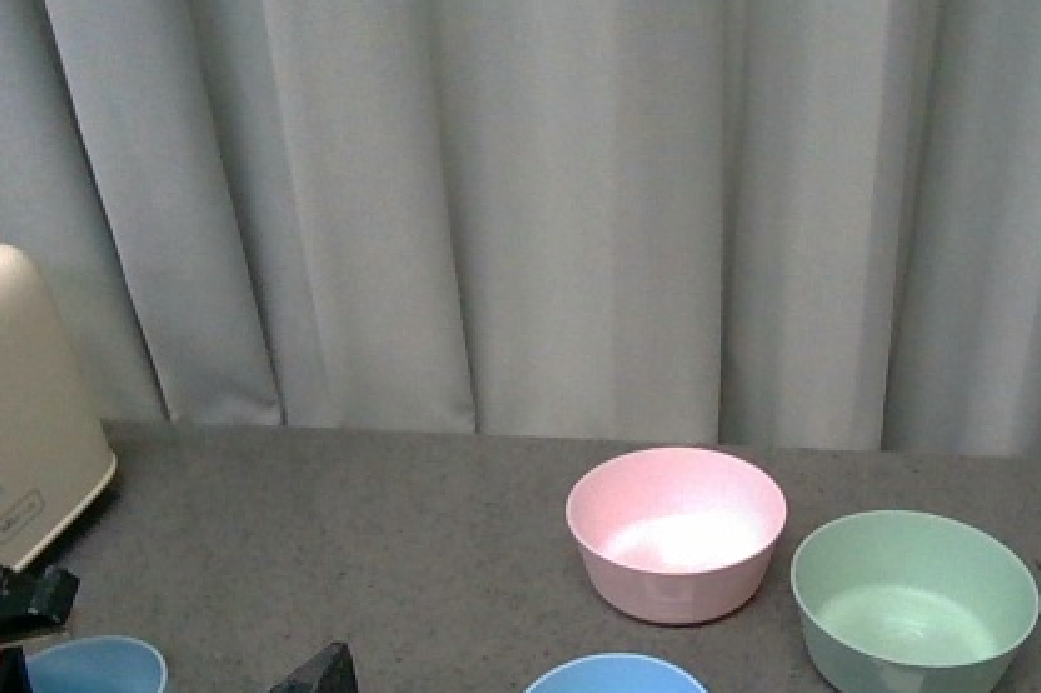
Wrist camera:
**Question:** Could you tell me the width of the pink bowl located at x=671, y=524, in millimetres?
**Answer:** 114

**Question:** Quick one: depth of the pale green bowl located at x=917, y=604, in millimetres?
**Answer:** 540

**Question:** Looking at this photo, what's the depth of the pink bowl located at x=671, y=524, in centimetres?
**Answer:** 60.5

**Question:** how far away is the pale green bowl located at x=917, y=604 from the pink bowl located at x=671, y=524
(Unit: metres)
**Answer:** 0.153

